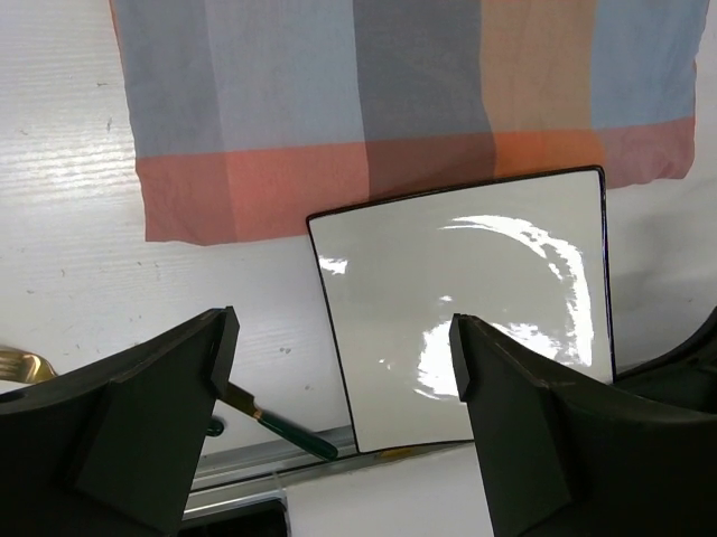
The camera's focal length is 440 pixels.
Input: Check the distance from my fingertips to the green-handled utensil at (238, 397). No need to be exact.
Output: About 0.25 metres from the green-handled utensil at (238, 397).
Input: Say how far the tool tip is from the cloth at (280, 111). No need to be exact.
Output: That's about 0.22 metres.
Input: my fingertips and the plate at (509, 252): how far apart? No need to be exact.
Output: About 0.23 metres straight-line.
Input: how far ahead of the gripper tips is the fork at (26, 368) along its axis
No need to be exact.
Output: Around 0.07 metres forward.
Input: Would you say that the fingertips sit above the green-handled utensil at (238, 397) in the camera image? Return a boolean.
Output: True.
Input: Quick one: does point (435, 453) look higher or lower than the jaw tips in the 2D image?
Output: In the 2D image, point (435, 453) appears lower than the jaw tips.
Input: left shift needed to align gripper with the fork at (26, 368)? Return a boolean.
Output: true
